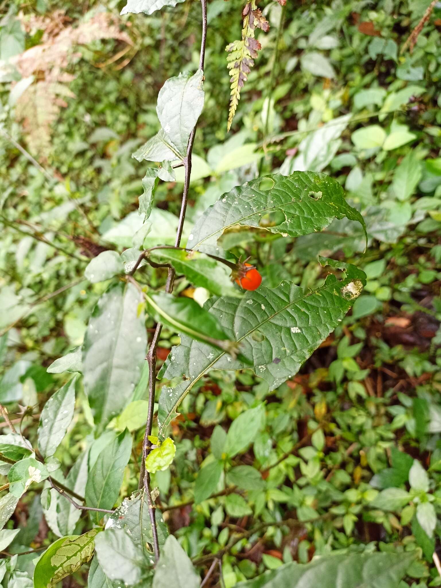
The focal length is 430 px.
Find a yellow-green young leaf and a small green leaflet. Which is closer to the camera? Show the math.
Yellow-green young leaf: pixel (160, 457), depth ≈ 18.5 cm
Small green leaflet: pixel (263, 334), depth ≈ 21.8 cm
Compare the depths: 18.5 < 21.8
Closer to the camera: yellow-green young leaf
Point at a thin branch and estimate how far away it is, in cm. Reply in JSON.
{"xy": [73, 501], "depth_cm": 21.9}
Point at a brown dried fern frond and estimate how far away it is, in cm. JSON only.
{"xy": [53, 69], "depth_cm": 48.8}
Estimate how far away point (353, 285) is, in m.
0.223
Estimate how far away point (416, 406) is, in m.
0.376
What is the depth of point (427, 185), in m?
0.393
